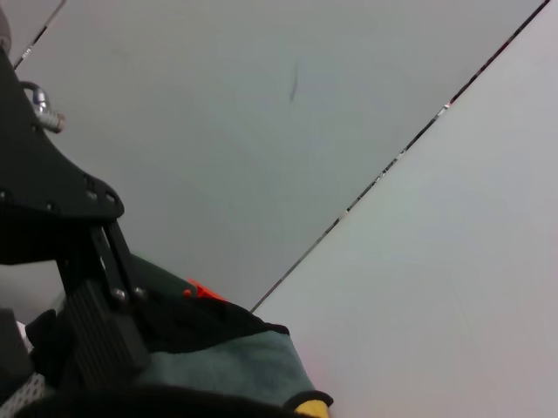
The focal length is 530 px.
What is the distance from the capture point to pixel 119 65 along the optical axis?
56.0cm

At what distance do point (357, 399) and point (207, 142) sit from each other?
1.069 feet

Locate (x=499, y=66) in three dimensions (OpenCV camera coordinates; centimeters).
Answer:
(25.6, -17.2, 63.6)

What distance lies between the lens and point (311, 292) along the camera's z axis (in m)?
0.670

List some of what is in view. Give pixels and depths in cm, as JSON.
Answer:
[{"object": "towel", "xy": [227, 360], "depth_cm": 45.5}]

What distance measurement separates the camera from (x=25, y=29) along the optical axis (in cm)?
52.5

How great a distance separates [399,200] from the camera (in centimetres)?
63.8

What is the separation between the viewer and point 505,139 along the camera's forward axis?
571 mm

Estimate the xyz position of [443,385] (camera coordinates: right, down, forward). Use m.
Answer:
(0.140, 0.155, 0.471)

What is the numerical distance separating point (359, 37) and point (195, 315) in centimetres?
35.9

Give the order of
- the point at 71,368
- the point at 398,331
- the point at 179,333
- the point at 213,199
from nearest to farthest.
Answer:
1. the point at 71,368
2. the point at 179,333
3. the point at 398,331
4. the point at 213,199

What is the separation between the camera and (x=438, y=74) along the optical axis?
0.645 m

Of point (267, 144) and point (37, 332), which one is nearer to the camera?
point (37, 332)

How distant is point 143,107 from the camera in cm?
58.4

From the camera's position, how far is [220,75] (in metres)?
0.587

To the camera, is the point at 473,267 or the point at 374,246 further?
the point at 374,246

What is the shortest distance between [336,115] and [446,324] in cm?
27.7

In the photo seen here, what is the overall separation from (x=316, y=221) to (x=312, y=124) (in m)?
0.133
